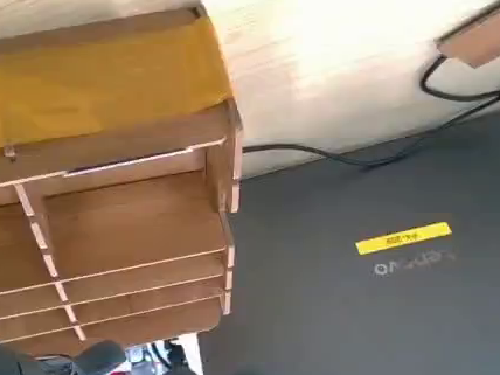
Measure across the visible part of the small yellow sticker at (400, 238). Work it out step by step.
True size ~ 7.7 cm
Edges: (358, 248), (449, 227)
Size in pixels = sqrt((449 - 358)**2 + (248 - 227)**2) = 93 px
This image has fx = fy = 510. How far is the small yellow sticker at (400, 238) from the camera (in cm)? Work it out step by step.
Depth = focal length * true size / size in pixels = 510 * 7.7 / 93 = 42.2 cm
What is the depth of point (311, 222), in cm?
45.7
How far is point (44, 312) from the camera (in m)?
0.33
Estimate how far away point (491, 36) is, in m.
0.33
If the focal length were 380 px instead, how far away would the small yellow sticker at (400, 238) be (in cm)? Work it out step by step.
Depth = focal length * true size / size in pixels = 380 * 7.7 / 93 = 31.5 cm
